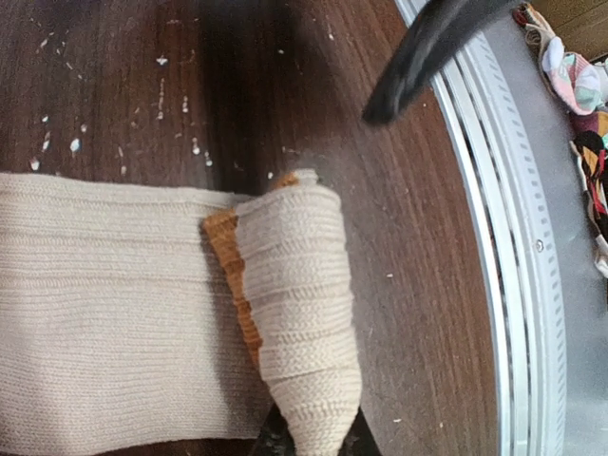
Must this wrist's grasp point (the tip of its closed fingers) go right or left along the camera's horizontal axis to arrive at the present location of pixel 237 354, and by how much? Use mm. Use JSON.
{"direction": "left", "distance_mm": 25}

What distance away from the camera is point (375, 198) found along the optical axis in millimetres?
135

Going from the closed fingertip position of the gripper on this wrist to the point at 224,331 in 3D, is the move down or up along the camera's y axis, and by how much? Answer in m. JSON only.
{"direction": "up", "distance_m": 0.024}

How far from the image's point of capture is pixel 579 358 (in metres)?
0.24

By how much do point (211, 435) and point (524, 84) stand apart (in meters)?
0.41

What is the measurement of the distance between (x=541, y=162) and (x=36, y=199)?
352mm

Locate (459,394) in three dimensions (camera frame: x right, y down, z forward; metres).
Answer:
(0.078, 0.083, 0.143)

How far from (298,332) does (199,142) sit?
7.1cm

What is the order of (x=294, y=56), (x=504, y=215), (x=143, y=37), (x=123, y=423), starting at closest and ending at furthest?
1. (x=123, y=423)
2. (x=143, y=37)
3. (x=294, y=56)
4. (x=504, y=215)

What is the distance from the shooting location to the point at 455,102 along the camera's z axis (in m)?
0.19

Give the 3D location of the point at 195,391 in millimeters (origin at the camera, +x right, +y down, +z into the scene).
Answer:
(-35, 46, 84)

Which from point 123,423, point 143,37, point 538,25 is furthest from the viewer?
point 538,25

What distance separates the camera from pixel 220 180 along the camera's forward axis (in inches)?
4.05

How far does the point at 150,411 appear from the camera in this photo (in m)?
0.07

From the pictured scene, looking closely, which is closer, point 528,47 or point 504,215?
point 504,215

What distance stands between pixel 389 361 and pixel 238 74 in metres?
0.13

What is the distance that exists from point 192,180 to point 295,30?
92 mm

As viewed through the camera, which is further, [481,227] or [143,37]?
[481,227]

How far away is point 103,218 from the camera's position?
8.1cm

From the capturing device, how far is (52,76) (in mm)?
77

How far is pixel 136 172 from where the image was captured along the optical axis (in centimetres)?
8.9

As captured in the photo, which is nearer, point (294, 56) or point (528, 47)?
point (294, 56)

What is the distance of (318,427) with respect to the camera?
6.4cm

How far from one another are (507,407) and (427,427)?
86 millimetres

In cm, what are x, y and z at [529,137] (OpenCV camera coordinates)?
(20.3, -9.3, 24.2)

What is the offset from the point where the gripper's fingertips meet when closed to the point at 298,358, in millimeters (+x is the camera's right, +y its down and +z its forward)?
(-4, -25, -22)

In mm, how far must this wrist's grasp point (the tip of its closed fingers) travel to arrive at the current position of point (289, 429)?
28
